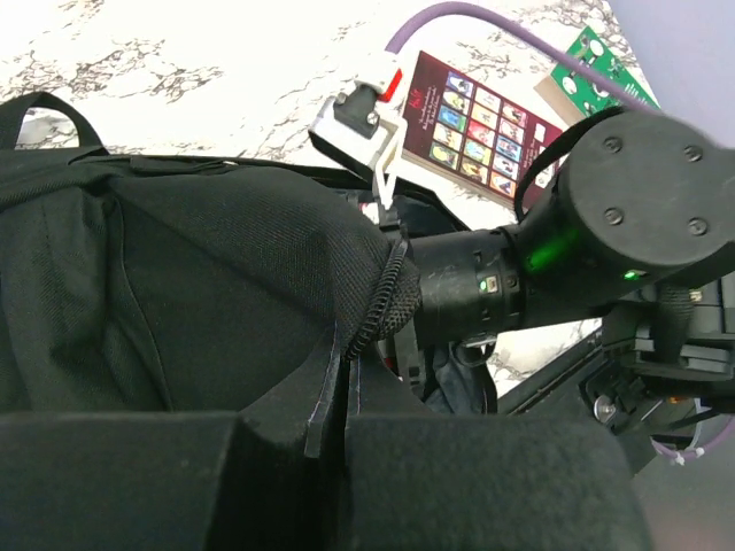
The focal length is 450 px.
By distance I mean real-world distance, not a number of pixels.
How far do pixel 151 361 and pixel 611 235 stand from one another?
0.764ft

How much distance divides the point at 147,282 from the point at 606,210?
0.742 ft

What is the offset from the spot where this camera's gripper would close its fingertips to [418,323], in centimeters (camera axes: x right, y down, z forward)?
(2.9, 0.1, 6.6)

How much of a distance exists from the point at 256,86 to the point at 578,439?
43.2 cm

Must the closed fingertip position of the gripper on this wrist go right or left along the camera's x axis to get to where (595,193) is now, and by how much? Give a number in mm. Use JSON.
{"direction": "right", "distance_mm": 81}

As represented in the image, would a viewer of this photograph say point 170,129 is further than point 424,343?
Yes

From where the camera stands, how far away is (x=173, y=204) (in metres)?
0.214

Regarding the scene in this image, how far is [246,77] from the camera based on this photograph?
40.2 centimetres

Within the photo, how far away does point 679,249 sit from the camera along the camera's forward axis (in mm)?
143

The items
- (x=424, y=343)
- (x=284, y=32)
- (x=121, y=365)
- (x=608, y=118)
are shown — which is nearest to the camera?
(x=608, y=118)

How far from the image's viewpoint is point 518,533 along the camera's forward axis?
2.8 cm

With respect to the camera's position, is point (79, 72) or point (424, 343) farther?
point (79, 72)

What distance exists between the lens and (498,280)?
0.212 metres

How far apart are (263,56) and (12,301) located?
29.3 cm

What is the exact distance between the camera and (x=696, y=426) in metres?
0.521

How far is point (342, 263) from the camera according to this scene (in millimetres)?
136

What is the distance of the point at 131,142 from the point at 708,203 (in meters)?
0.376

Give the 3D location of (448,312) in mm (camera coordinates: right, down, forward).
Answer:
(36, 15, 213)

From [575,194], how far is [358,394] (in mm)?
106

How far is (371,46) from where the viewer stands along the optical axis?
18.09 inches

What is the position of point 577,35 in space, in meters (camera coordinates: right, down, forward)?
(0.270, -0.323, 0.585)

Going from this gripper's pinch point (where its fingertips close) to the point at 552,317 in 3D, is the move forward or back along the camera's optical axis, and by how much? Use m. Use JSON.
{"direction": "forward", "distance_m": 0.073}

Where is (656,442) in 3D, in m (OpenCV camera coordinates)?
(0.315, 0.179, 0.492)

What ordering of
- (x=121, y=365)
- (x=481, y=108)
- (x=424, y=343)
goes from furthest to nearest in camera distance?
(x=481, y=108) → (x=121, y=365) → (x=424, y=343)

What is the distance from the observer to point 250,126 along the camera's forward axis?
394mm

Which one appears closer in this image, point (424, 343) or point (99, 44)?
point (424, 343)

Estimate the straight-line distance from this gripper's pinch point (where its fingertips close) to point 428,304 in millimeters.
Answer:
71
